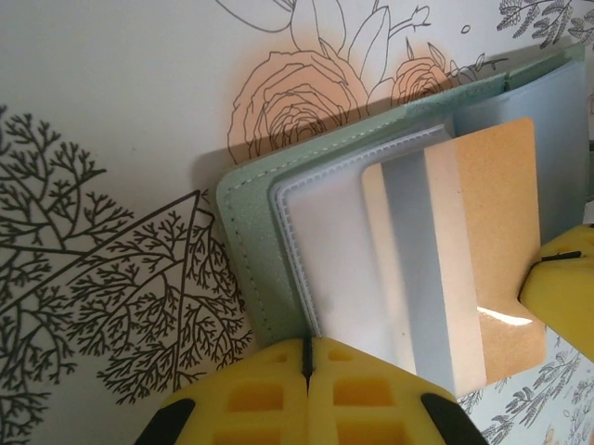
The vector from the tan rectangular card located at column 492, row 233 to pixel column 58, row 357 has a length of eleven centimetres.
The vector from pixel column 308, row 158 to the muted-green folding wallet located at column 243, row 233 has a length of two centimetres.
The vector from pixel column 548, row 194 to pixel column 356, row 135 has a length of nine centimetres.
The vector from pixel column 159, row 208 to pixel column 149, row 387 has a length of four centimetres.
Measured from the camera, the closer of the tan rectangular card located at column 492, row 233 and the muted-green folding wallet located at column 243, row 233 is the muted-green folding wallet.
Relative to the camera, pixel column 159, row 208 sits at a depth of seven centimetres.
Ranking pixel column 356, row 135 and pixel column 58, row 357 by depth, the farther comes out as pixel column 356, row 135.
